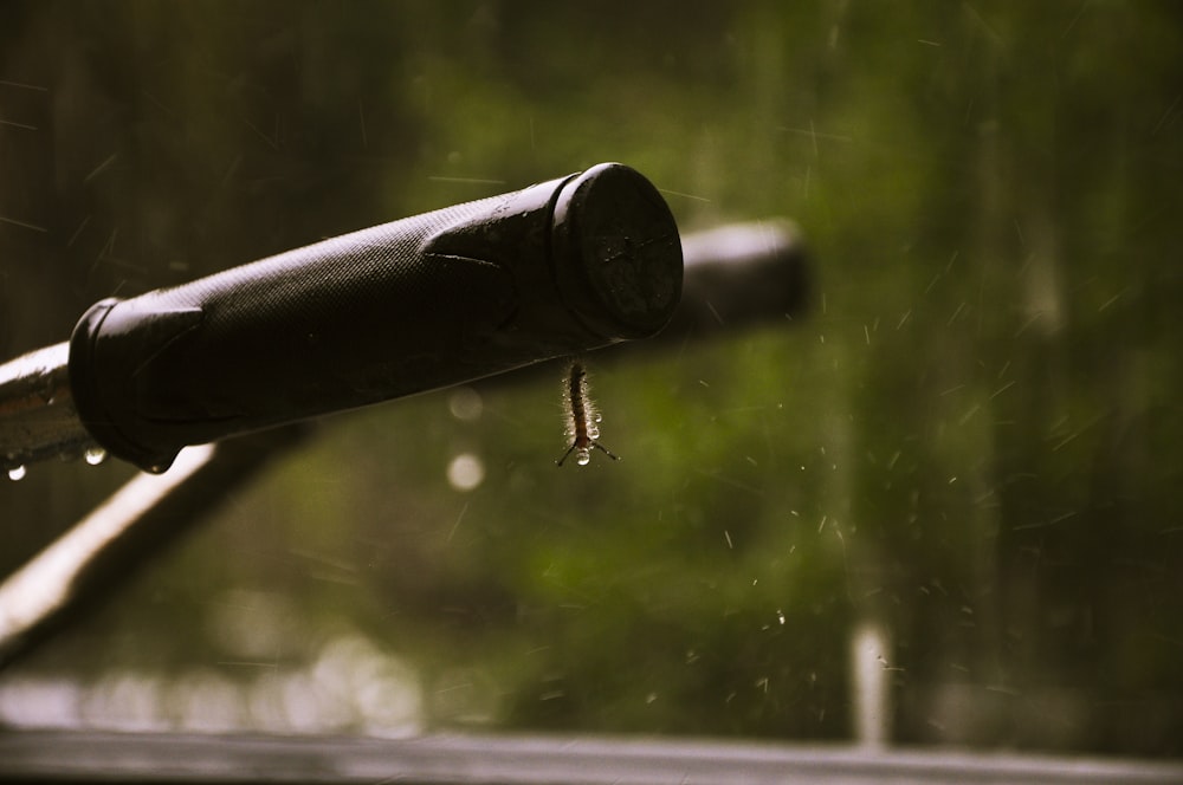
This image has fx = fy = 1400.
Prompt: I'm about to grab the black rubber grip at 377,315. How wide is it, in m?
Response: 0.029 m

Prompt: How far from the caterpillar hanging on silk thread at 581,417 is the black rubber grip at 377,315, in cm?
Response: 7.4 cm

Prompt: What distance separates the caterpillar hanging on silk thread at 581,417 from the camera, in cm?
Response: 30.5 cm

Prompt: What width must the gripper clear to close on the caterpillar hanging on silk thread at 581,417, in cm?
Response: 0.7 cm

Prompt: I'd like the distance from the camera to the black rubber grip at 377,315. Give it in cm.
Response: 24.3 cm

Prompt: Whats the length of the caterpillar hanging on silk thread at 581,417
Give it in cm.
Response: 2.3 cm

